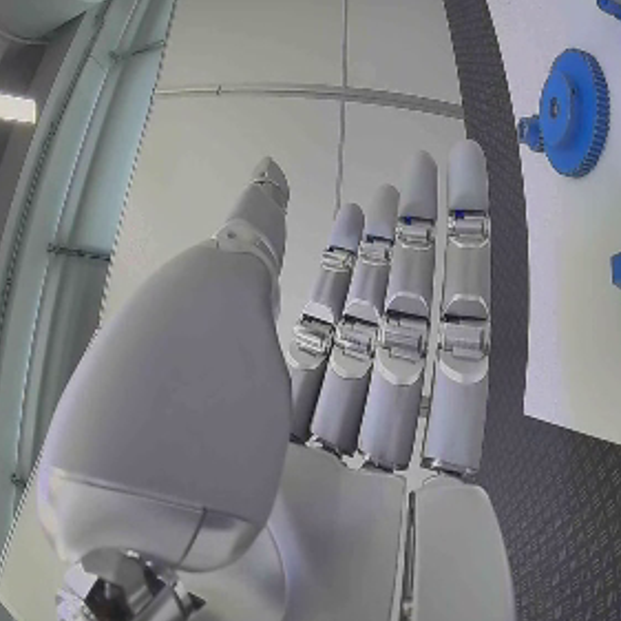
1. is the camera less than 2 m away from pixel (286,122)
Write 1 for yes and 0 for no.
1
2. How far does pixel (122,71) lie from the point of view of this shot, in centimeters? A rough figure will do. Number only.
134
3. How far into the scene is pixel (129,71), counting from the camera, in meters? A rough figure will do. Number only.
1.33
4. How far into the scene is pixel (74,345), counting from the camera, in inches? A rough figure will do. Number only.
50
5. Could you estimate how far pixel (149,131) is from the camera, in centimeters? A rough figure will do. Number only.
101
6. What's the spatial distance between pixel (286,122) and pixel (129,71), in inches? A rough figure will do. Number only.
48
